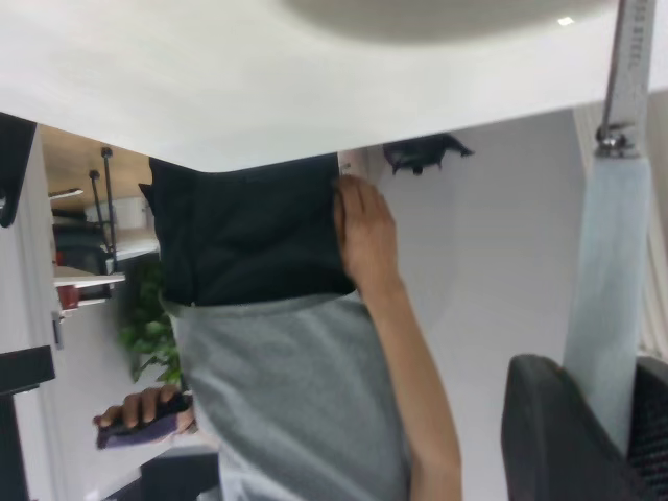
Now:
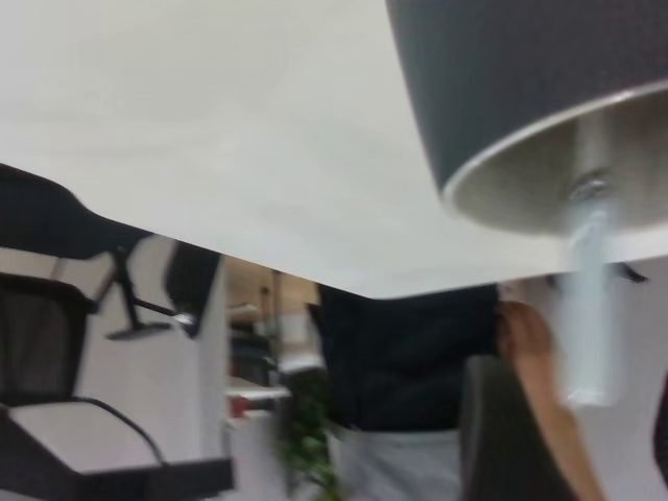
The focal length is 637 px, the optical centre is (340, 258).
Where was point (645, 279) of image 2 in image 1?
[473, 152]
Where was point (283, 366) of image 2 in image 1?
[120, 254]
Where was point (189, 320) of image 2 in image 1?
out of view
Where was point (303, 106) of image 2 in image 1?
out of view
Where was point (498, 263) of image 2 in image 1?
[332, 128]
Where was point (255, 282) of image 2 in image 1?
[82, 165]
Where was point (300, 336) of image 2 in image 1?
[137, 221]
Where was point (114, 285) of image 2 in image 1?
out of view
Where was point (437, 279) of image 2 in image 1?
[271, 147]
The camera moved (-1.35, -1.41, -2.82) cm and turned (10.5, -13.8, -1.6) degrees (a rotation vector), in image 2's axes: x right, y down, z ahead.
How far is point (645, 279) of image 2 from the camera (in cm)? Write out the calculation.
In image 1: (473, 152)
Lens distortion: small
Corrected for the turn = (473, 152) rotated by (-10.5, 13.8, 1.6) degrees = (644, 273)
Disparity in y = 273 - 279 = -6 px, too small to triangulate
Estimated depth: about 137.3 cm
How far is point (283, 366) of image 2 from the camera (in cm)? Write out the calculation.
In image 1: (120, 254)
Lens distortion: small
Corrected for the turn = (120, 254) rotated by (-10.5, 13.8, 1.6) degrees = (278, 366)
Disparity in x = 278 - 283 = -5 px, too small to triangulate
Estimated depth: about 467.6 cm
